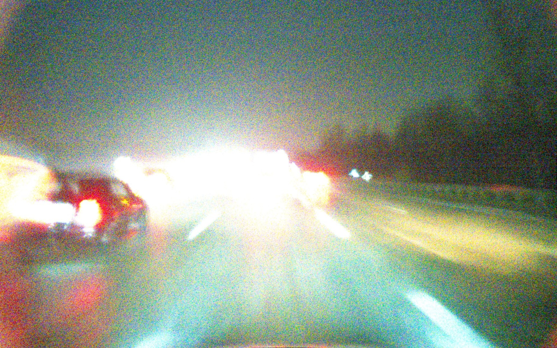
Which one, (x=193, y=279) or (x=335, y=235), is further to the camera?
(x=335, y=235)

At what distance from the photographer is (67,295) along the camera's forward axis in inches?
227

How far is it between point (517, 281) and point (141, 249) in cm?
662

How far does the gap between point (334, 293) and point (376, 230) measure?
252 inches

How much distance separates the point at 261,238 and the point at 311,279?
160 inches

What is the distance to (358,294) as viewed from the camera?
604 centimetres

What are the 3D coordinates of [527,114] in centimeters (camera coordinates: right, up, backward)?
(1713, 380, -3287)

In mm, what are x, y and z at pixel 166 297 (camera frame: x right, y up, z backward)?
(-1404, -1459, -5648)

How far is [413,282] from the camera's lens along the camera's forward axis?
658 centimetres

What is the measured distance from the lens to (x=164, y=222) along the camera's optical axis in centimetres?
1405

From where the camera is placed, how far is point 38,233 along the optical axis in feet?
22.1

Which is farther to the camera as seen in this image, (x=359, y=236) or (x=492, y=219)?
(x=492, y=219)

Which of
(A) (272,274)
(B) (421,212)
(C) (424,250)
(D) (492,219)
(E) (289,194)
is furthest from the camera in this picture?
(E) (289,194)

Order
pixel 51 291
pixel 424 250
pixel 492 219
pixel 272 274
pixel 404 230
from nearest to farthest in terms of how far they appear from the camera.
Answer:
pixel 51 291, pixel 272 274, pixel 424 250, pixel 404 230, pixel 492 219

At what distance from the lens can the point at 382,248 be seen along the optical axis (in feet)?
31.8

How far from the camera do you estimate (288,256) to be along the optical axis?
847cm

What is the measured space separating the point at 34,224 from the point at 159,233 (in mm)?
5045

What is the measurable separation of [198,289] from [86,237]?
2.17m

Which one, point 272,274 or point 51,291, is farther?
point 272,274

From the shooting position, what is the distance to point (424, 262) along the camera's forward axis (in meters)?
8.00

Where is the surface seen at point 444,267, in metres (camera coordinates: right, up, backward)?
(2.62, -1.49, -7.59)

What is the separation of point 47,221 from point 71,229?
34cm

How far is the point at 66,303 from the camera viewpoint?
17.6 feet
